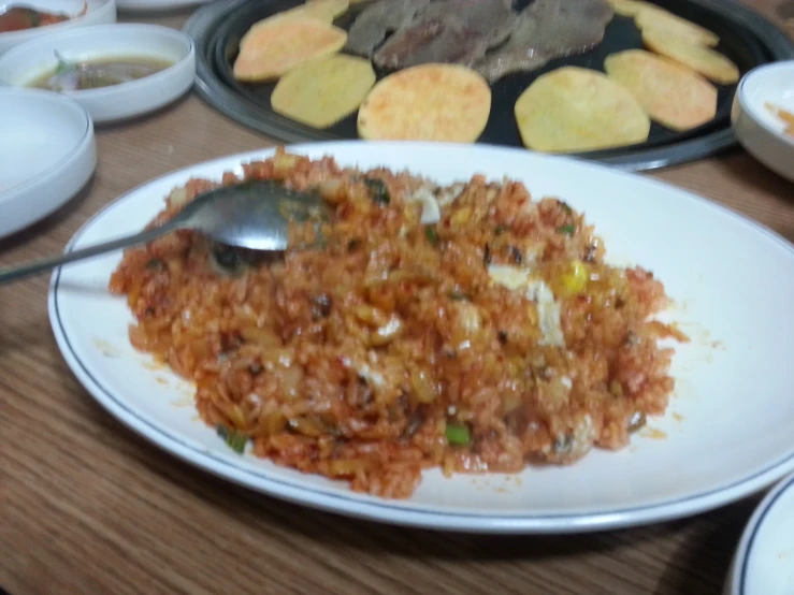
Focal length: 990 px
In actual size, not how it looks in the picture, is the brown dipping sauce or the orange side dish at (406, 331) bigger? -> The bigger one is the orange side dish.
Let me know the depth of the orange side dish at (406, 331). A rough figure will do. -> It's about 345mm away.
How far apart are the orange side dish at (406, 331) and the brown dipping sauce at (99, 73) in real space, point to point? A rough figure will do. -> 276mm
